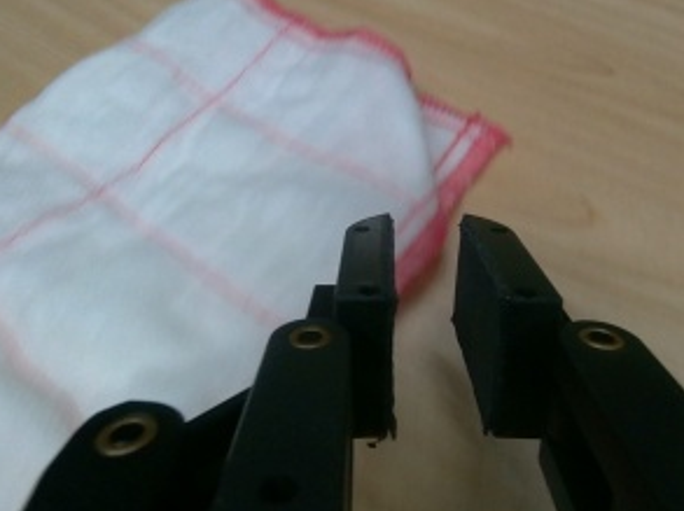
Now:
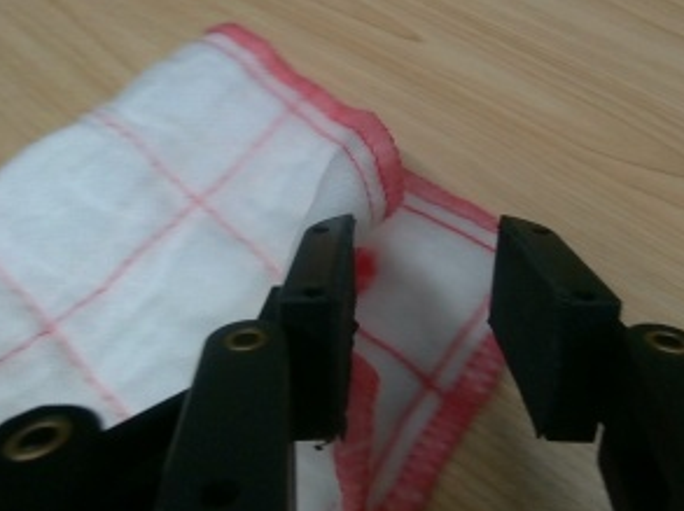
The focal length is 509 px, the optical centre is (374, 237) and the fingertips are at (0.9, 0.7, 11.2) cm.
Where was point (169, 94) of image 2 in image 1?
[183, 25]
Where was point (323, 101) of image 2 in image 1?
[308, 25]
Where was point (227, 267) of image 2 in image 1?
[241, 140]
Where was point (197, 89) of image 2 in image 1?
[206, 21]
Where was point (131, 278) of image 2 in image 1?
[164, 153]
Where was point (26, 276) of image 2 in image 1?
[79, 156]
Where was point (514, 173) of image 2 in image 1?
[461, 78]
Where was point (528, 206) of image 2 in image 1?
[472, 100]
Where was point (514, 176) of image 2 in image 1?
[461, 80]
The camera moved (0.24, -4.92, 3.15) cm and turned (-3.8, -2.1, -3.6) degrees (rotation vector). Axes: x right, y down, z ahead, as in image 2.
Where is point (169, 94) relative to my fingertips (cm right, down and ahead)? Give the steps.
In image 1: (183, 25)
Lens distortion: small
Corrected for the turn = (183, 25) rotated by (3.8, 2.1, 3.6) degrees = (213, -24)
Parallax in y = -24 - 94 = -118 px
Pixels from centre = -24 - 237 = -261 px
Depth = (focal length * move down - pixels from centre * move ahead) / parallax = (509 * (-4.92) - (-261) * 3.15) / (-118) = (-2504.28 - (-822.15)) / (-118) = -1682.13 / (-118) = 14.3 cm
Right of the camera = (x - centre x) * depth / focal length = (169 - 374) * 14.3 / 509 = -5.8 cm
Down from the camera = (y - centre y) * depth / focal length = (94 - 237) * 14.3 / 509 = -4.0 cm
From the fingertips = (right, down, depth) - fingertips = (-5.8, -4.0, 14.3) - (0.9, 0.7, 11.2) = (-6.7, -4.7, 3.1) cm
If I closed now, would that point be between the fingertips? no
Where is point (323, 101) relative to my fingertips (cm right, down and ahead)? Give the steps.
In image 1: (308, 25)
Lens distortion: small
Corrected for the turn = (308, 25) rotated by (3.8, 2.1, 3.6) degrees = (340, -18)
Parallax in y = -18 - 101 = -119 px
Pixels from centre = -18 - 237 = -255 px
Depth = (focal length * move down - pixels from centre * move ahead) / parallax = (509 * (-4.92) - (-255) * 3.15) / (-119) = (-2504.28 - (-803.25)) / (-119) = -1701.03 / (-119) = 14.3 cm
Right of the camera = (x - centre x) * depth / focal length = (323 - 374) * 14.3 / 509 = -1.4 cm
Down from the camera = (y - centre y) * depth / focal length = (101 - 237) * 14.3 / 509 = -3.8 cm
From the fingertips = (right, down, depth) - fingertips = (-1.4, -3.8, 14.3) - (0.9, 0.7, 11.2) = (-2.3, -4.5, 3.1) cm
If I closed now, would that point be between the fingertips? no
